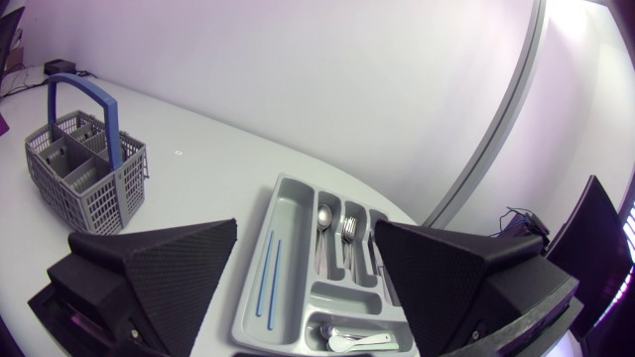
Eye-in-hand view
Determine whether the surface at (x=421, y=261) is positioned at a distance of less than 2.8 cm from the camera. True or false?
false
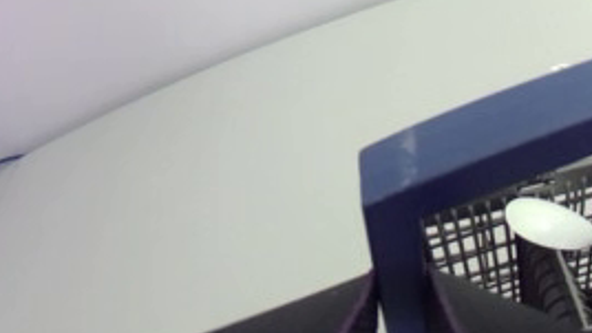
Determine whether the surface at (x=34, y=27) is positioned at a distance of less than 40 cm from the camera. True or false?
false
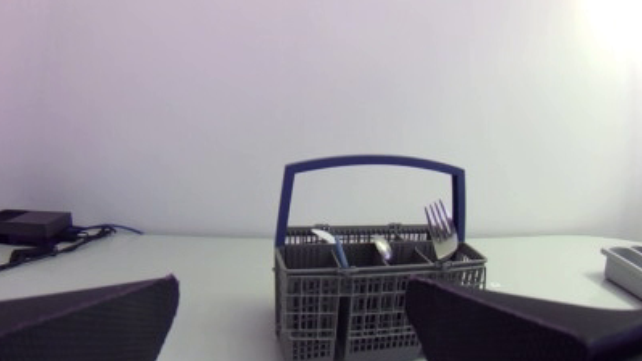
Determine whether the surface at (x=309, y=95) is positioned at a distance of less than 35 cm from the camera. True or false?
false
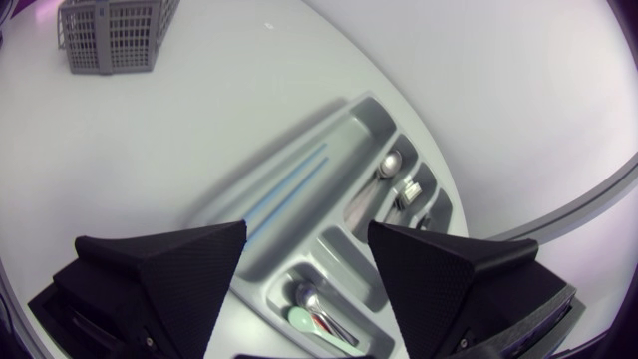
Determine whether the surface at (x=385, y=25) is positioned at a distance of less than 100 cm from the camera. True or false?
true
